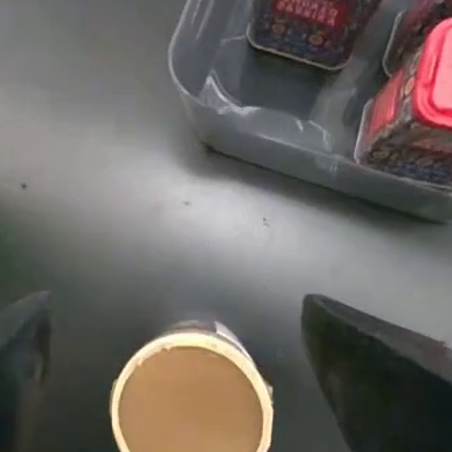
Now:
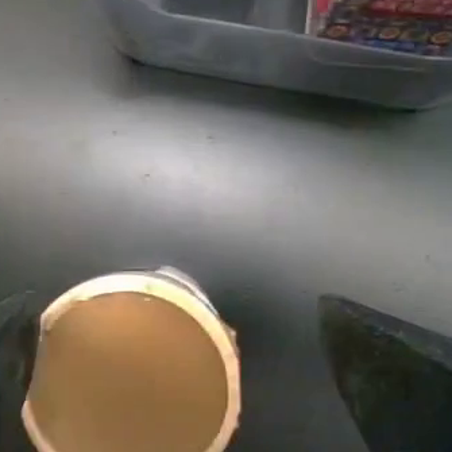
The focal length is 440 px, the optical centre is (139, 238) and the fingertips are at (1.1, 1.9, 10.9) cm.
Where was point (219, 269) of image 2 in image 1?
[261, 330]
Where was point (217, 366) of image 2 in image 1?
[257, 411]
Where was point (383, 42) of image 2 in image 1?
[419, 167]
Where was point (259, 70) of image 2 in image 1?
[312, 174]
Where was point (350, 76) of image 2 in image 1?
[384, 190]
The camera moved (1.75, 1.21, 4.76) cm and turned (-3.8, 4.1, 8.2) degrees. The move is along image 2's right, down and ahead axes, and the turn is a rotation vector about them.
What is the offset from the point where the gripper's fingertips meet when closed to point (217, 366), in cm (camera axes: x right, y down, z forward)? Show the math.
In image 1: (257, 411)
Lens distortion: small
Without the rotation = (257, 411) rotated by (3.8, -4.1, -8.2) degrees = (242, 360)
Shift in x = 242 - 217 = 25 px
Pixels from centre = 242 - 139 = 103 px
Depth = (focal length * move right - pixels from centre * move ahead) / shift = (440 * 1.75 - 103 * 4.76) / 25 = (770 - 490.28) / 25 = 279.72 / 25 = 11.2 cm
Right of the camera = (x - centre x) * depth / focal length = (217 - 139) * 11.2 / 440 = 2.0 cm
Down from the camera = (y - centre y) * depth / focal length = (366 - 238) * 11.2 / 440 = 3.3 cm
From the fingertips = (right, down, depth) - fingertips = (2.0, 3.3, 11.2) - (1.1, 1.9, 10.9) = (0.9, 1.4, 0.3) cm
Between the fingers? maybe
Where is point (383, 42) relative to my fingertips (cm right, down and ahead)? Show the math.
In image 1: (419, 167)
Lens distortion: small
Without the rotation = (419, 167) rotated by (3.8, -4.1, -8.2) degrees = (366, 104)
Shift in y = 104 - 42 = 62 px
Pixels from centre = 104 - 238 = -134 px
Depth = (focal length * move down - pixels from centre * move ahead) / shift = (440 * 1.21 - (-134) * 4.76) / 62 = (532.4 - (-637.84)) / 62 = 1170.24 / 62 = 18.9 cm
Right of the camera = (x - centre x) * depth / focal length = (383 - 139) * 18.9 / 440 = 10.5 cm
Down from the camera = (y - centre y) * depth / focal length = (42 - 238) * 18.9 / 440 = -8.4 cm
From the fingertips = (right, down, depth) - fingertips = (10.5, -8.4, 18.9) - (1.1, 1.9, 10.9) = (9.4, -10.3, 8.0) cm
Between the fingers? no
